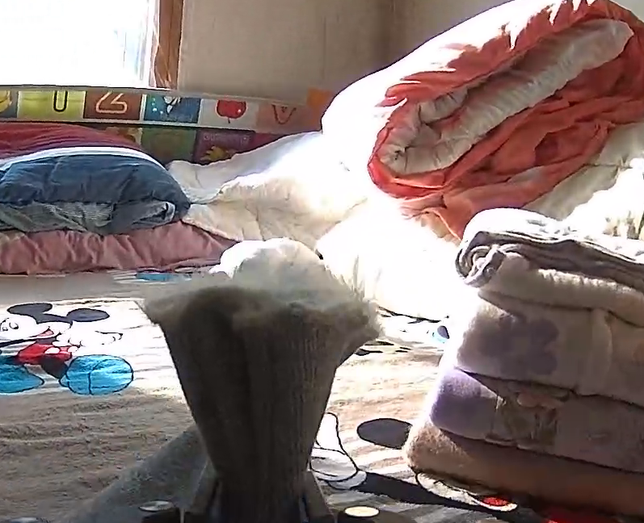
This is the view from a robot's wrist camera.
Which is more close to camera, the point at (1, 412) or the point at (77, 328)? the point at (1, 412)
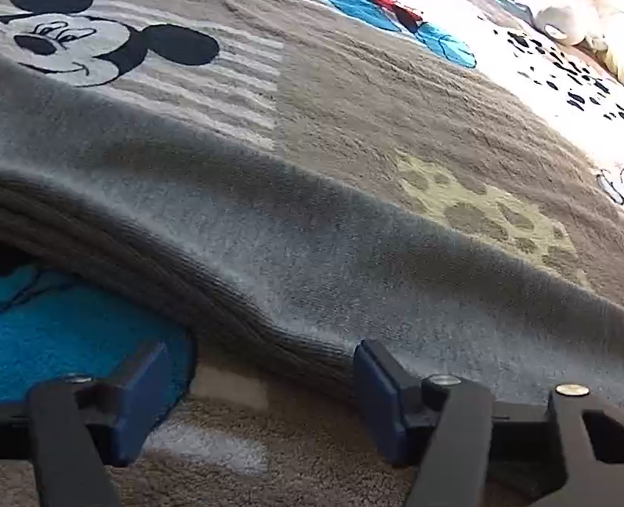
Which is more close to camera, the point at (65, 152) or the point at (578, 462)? the point at (578, 462)
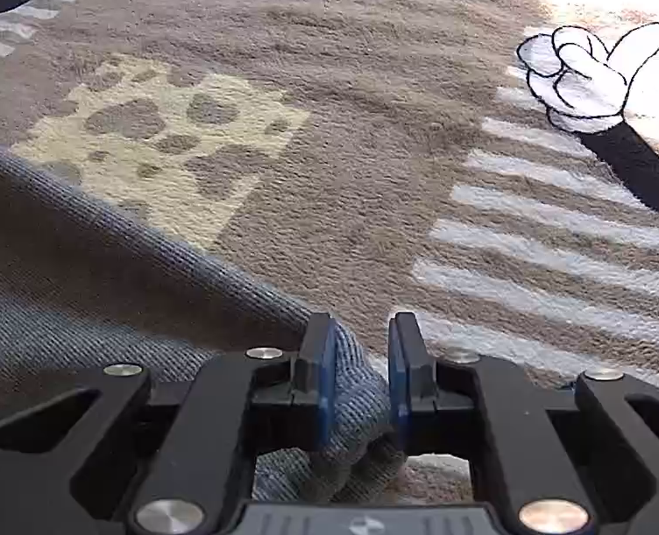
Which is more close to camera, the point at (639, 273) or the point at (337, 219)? the point at (639, 273)
